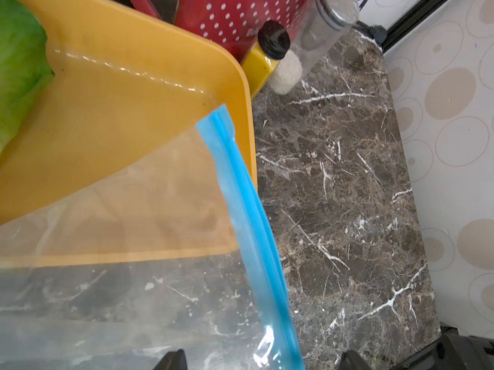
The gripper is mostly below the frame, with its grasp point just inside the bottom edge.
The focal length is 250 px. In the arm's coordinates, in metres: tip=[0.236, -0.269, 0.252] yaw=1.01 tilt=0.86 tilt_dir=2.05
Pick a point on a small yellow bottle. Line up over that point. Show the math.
Small yellow bottle: pixel (269, 49)
Spot straight below the gripper: (157, 313)
Error right in the image ≈ 0.092 m
Error up in the image ≈ 0.306 m
Image right, in the arm's axes = (cos(yaw), sin(yaw)) = (cos(1.01), sin(1.01)) = (0.532, 0.847)
Image up, in the arm's axes = (-sin(yaw), cos(yaw)) = (-0.847, 0.532)
Move = error right * image right + error up * image up = 0.092 * (0.532, 0.847) + 0.306 * (-0.847, 0.532) = (-0.210, 0.241) m
Target = tip + move = (0.236, -0.269) + (-0.210, 0.241) = (0.026, -0.028) m
Distance to move = sqrt((-0.210)^2 + 0.241^2) = 0.320 m
Lined up before moving (within 0.02 m)? 0.320 >= 0.02, so no
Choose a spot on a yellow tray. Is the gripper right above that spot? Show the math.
Yellow tray: pixel (144, 78)
Spot straight below the gripper: (157, 313)
Error right in the image ≈ -0.043 m
Error up in the image ≈ 0.279 m
Image right, in the arm's axes = (cos(yaw), sin(yaw)) = (cos(1.01), sin(1.01)) = (0.532, 0.847)
Image up, in the arm's axes = (-sin(yaw), cos(yaw)) = (-0.847, 0.532)
Move = error right * image right + error up * image up = -0.043 * (0.532, 0.847) + 0.279 * (-0.847, 0.532) = (-0.259, 0.112) m
Target = tip + move = (0.236, -0.269) + (-0.259, 0.112) = (-0.023, -0.157) m
Distance to move = sqrt((-0.259)^2 + 0.112^2) = 0.282 m
Lined up (within 0.02 m)? 0.282 >= 0.02, so no
